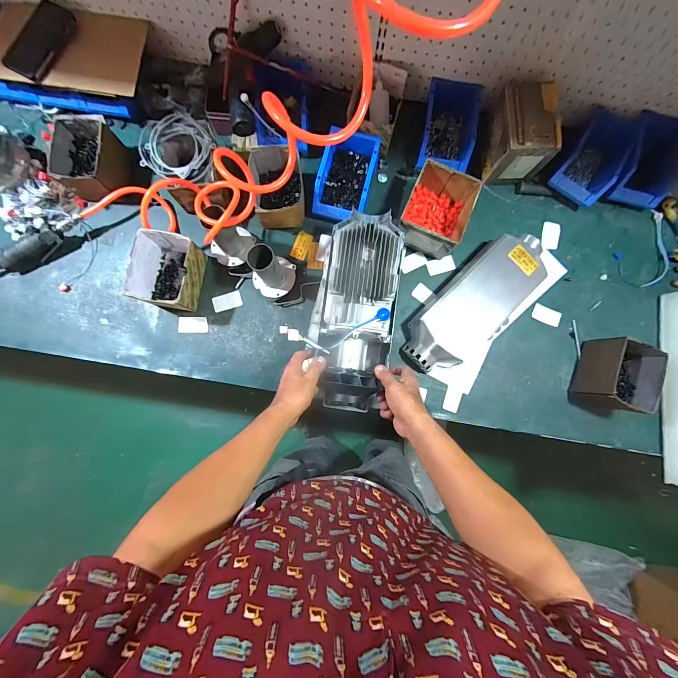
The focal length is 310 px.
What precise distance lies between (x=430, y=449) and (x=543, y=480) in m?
1.629

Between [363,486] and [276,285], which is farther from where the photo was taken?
[276,285]

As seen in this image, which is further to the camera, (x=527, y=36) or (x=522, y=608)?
(x=527, y=36)

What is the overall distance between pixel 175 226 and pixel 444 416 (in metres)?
0.764

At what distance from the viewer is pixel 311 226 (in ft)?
2.434

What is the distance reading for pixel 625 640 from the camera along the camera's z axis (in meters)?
0.254

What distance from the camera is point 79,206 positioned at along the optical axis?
739 millimetres

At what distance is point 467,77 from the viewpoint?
669 mm

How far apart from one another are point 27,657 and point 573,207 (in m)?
1.065

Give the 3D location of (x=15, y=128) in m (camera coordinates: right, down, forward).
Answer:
(-0.779, -0.506, 0.746)

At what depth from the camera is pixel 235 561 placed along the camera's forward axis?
23.9cm

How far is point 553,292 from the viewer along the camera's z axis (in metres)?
0.747

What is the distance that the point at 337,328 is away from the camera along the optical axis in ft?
1.780

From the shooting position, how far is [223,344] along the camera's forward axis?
714mm

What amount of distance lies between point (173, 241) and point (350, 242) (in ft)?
1.387

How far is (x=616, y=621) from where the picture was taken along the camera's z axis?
0.268 m

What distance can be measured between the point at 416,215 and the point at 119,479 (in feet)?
6.646

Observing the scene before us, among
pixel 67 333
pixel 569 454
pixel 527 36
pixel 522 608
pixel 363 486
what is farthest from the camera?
pixel 569 454

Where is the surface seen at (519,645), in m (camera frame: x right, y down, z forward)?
(0.115, 0.196, 0.198)

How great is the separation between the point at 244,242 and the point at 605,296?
850mm

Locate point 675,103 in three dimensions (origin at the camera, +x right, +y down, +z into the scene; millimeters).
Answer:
(694, -486, 640)

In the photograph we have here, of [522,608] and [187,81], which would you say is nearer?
[522,608]

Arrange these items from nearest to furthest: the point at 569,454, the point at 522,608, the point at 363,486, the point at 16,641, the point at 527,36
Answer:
1. the point at 16,641
2. the point at 522,608
3. the point at 363,486
4. the point at 527,36
5. the point at 569,454
